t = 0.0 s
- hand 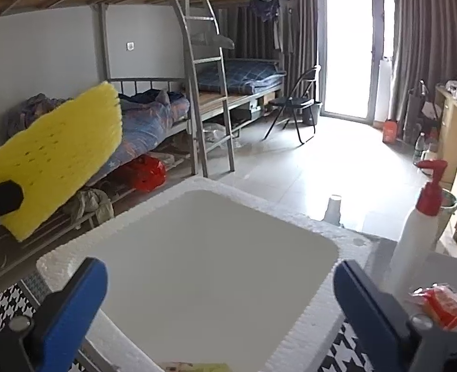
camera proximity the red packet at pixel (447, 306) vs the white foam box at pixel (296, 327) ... The white foam box
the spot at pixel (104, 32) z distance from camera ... 2198 mm
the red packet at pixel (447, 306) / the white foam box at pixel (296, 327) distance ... 283 mm
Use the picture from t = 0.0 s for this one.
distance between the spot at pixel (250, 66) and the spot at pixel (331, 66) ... 1087 mm
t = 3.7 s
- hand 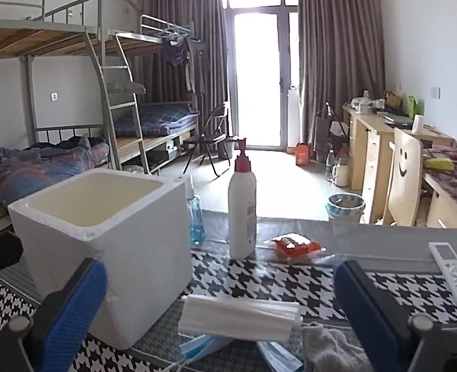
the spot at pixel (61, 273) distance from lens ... 278 mm
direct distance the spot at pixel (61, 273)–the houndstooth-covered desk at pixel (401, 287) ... 466 mm
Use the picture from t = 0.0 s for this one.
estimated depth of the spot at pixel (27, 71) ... 1711 mm
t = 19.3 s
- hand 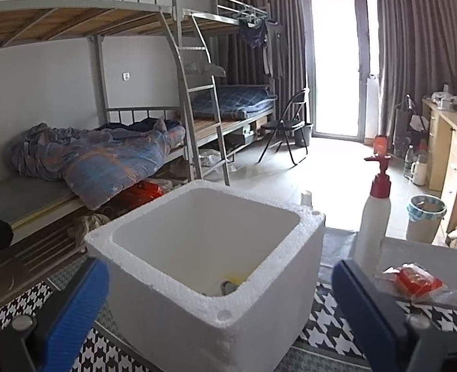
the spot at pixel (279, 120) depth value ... 3094 mm
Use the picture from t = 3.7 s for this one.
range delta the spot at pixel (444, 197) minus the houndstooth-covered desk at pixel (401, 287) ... 347 mm
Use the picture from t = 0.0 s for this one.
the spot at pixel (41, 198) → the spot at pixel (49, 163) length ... 24 mm
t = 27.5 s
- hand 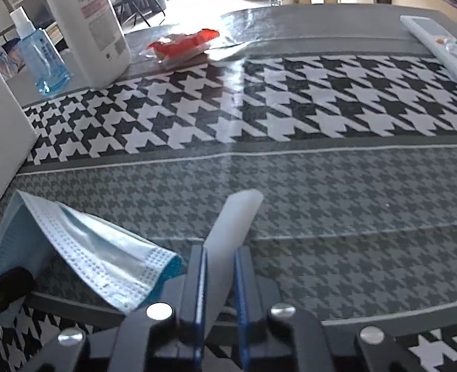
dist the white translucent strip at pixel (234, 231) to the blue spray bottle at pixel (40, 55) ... 344 mm
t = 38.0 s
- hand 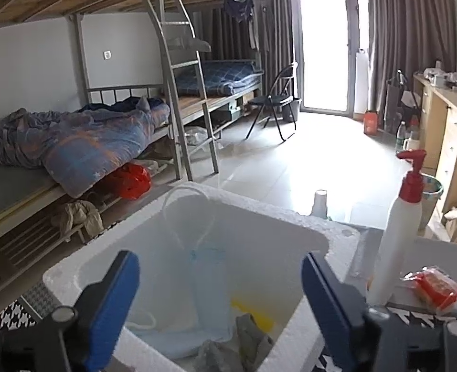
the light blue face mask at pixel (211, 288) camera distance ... 253 mm
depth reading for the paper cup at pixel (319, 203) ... 336 mm
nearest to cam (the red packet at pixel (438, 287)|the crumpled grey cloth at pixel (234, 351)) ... The crumpled grey cloth
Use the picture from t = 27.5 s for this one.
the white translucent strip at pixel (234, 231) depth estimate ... 142 mm
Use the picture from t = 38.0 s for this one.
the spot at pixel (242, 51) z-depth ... 3606 mm
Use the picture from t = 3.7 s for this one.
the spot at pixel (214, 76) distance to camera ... 3780 mm
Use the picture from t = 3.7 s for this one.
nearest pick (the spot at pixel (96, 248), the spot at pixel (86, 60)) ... The spot at pixel (96, 248)
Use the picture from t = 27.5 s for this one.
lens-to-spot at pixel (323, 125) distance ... 189 mm
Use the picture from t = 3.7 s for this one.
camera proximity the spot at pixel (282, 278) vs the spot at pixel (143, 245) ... The spot at pixel (143, 245)
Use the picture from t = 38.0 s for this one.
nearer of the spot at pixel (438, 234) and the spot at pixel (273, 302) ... The spot at pixel (273, 302)
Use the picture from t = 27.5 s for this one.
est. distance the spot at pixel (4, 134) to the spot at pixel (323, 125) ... 272 mm
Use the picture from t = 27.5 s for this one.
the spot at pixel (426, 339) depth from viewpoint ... 96 mm
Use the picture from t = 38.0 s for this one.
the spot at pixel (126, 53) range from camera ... 2720 mm
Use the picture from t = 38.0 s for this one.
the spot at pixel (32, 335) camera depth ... 62 mm
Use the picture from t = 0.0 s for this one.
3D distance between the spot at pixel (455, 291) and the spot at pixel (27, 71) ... 2533 mm
